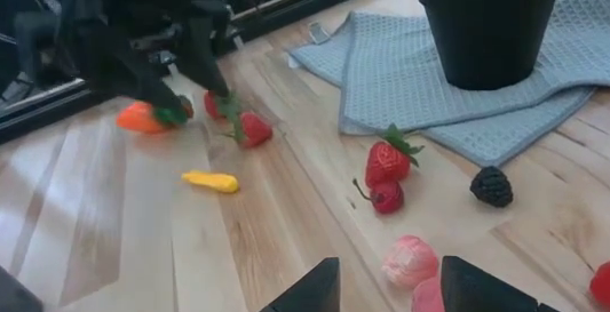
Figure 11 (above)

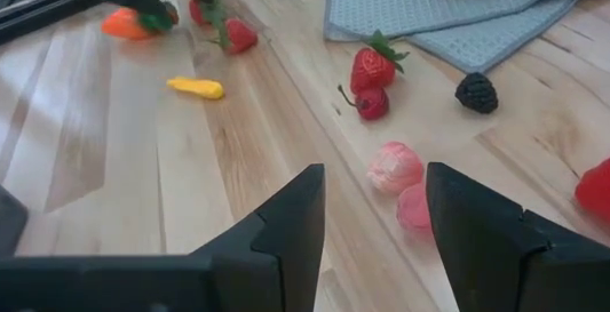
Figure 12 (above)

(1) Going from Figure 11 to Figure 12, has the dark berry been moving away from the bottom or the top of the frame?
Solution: the bottom
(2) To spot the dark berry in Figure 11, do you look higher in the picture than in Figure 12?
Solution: no
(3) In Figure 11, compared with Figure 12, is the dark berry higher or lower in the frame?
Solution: lower
